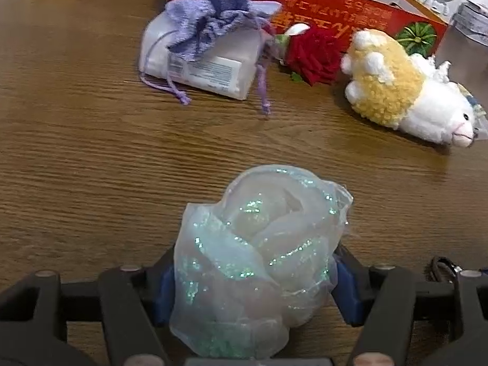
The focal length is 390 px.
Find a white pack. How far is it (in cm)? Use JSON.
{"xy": [210, 70], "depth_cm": 27.5}
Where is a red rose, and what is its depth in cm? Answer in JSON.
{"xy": [315, 54], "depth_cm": 34.3}
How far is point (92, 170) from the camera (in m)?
0.206
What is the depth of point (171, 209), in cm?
20.1
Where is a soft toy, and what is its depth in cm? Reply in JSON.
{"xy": [404, 91], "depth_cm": 29.1}
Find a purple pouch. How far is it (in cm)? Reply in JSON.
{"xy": [210, 22], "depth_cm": 23.7}
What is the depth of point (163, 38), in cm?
26.6
